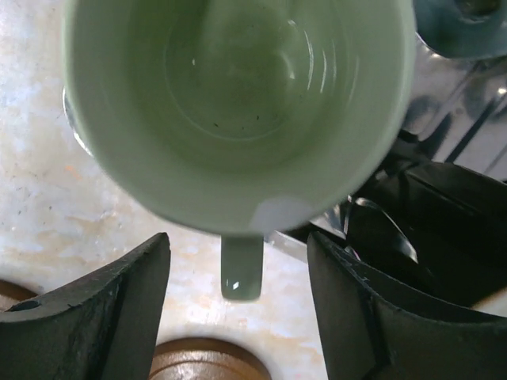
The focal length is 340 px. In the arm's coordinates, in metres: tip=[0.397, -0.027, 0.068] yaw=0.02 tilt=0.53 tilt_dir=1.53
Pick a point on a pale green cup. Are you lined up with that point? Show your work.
Pale green cup: at (238, 95)
Where the gripper would land: (238, 239)
Error right in the image ≈ 0.001 m
Error up in the image ≈ 0.058 m
Image right, in the arm's axes = (cos(yaw), sin(yaw)) = (cos(0.02), sin(0.02)) = (1.000, 0.020)
Image up, in the arm's axes = (-sin(yaw), cos(yaw)) = (-0.020, 1.000)
Move = error right · image right + error up · image up = 0.001 · (1.000, 0.020) + 0.058 · (-0.020, 1.000) = (0.000, 0.058) m
Goal = tip + move = (0.397, -0.027) + (0.000, 0.058) = (0.397, 0.031) m
Length of the move = √(0.000² + 0.058²) = 0.058 m
Lined up (within 0.02 m)? 0.058 ≥ 0.02, so no
